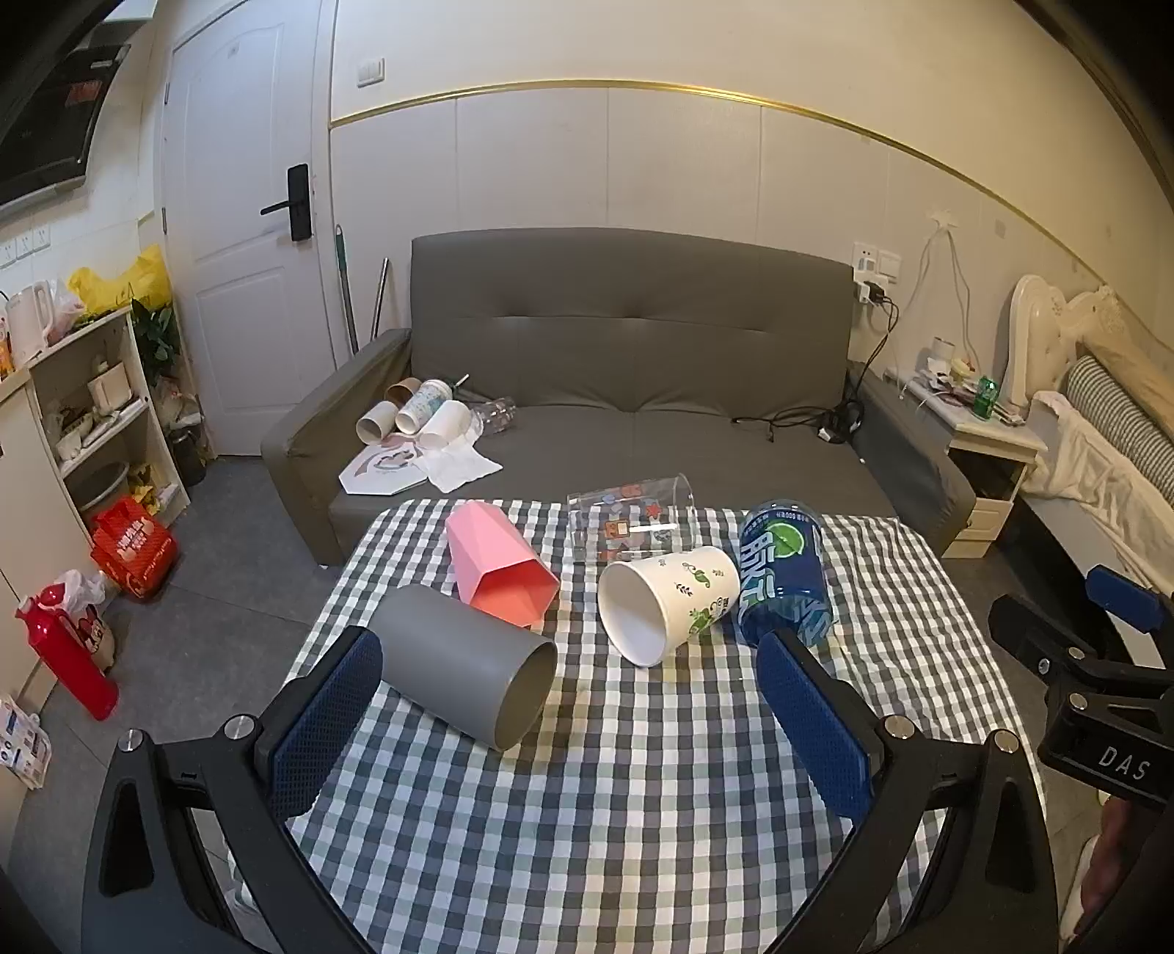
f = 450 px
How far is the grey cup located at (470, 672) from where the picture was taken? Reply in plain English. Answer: Judging by eye, the grey cup located at (470, 672) is 21.4 centimeters from the camera.
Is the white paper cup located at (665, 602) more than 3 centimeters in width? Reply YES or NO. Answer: YES
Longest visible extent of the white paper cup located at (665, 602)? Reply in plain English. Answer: Tip to tip, the white paper cup located at (665, 602) measures about 9.8 centimeters.
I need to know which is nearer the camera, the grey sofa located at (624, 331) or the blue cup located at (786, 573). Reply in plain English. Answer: Depth-wise, of the grey sofa and the blue cup located at (786, 573), the nearer is the blue cup.
